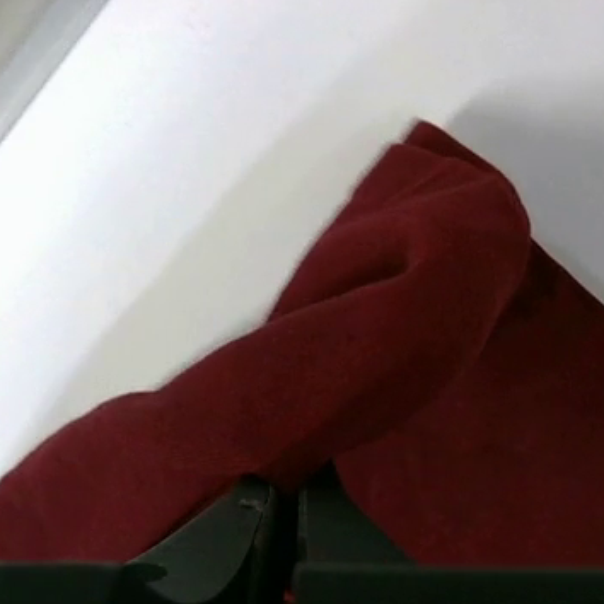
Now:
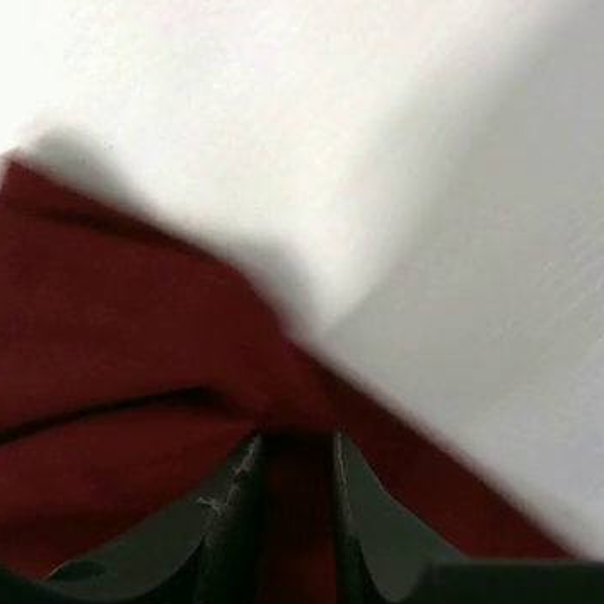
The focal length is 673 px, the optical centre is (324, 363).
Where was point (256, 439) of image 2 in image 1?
moved
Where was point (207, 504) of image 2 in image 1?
on the gripper
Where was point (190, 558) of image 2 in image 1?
on the gripper
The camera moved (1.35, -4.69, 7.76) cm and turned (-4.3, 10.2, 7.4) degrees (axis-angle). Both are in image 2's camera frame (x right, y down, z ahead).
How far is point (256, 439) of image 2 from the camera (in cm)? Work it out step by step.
Same point in image 1: it moved, so can't triangulate
Estimated depth ≈ 15.2 cm
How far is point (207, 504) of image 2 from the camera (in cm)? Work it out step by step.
Same point in image 1: it moves with the camera, so can't triangulate
Estimated depth ≈ 10.6 cm
